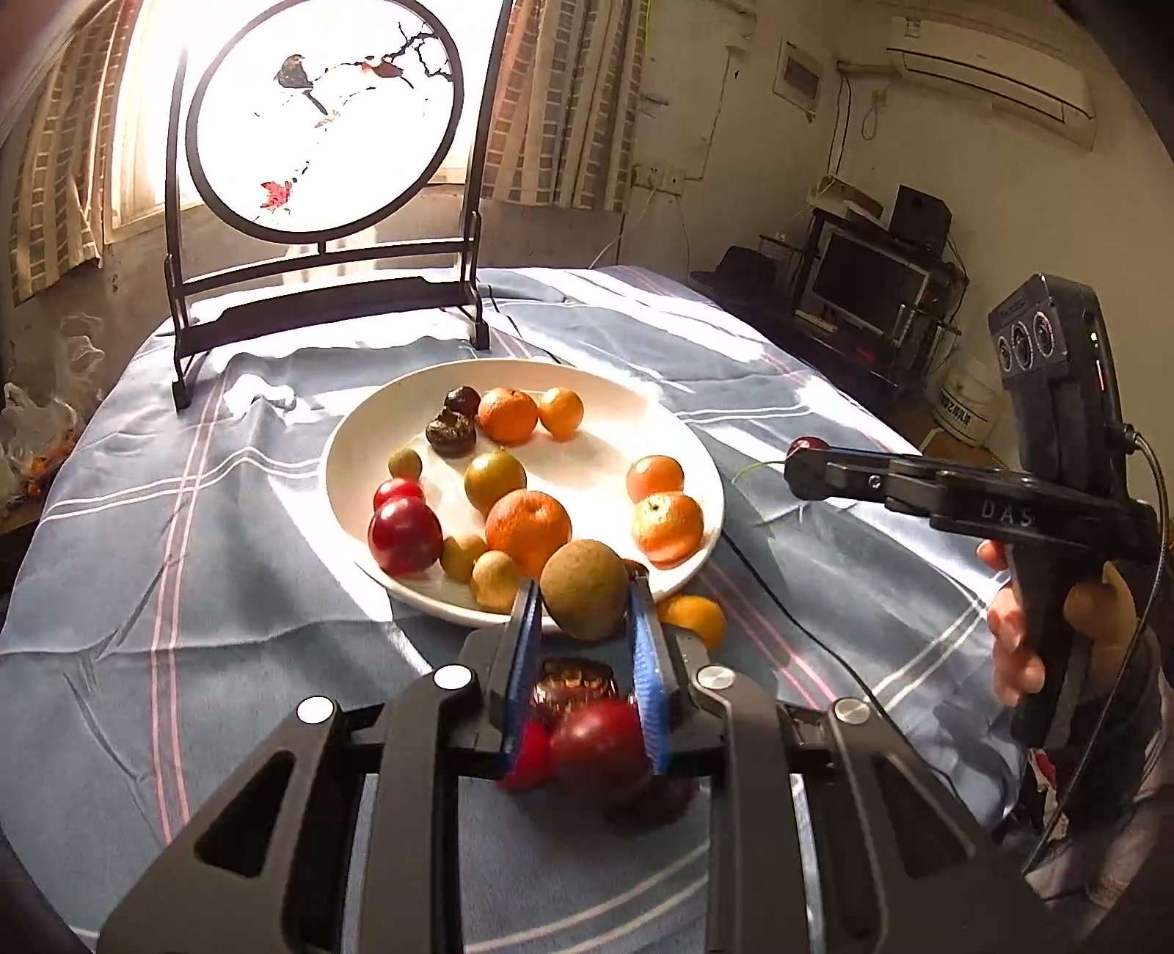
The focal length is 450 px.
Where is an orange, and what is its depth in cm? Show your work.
Pixel: (507, 415)
Edges: (478, 406), (535, 425)
Size in the image = √((535 - 478)² + (425 - 406)²) = 60 px
Real size ≈ 4.3 cm
Depth = focal length × real size / size in the image = 450 × 4.3 / 60 = 32.2 cm
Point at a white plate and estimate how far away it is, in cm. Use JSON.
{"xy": [625, 425], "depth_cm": 36.0}
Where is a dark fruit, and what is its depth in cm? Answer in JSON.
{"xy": [405, 538], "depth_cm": 20.4}
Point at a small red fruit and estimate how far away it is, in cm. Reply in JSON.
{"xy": [393, 488], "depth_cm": 23.4}
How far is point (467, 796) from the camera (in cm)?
15.0
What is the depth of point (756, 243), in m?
1.42
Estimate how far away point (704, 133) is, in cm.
110.7
